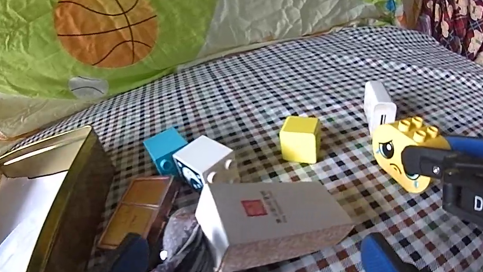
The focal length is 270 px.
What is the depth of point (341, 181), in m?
0.198
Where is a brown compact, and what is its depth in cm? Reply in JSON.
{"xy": [136, 211], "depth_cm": 18.1}
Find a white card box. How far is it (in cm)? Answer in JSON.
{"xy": [274, 220], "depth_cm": 12.6}
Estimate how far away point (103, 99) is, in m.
0.405
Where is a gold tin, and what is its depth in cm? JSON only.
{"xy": [55, 207], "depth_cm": 14.7}
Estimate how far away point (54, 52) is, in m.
0.299
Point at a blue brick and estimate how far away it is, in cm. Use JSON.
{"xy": [162, 152], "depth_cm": 21.0}
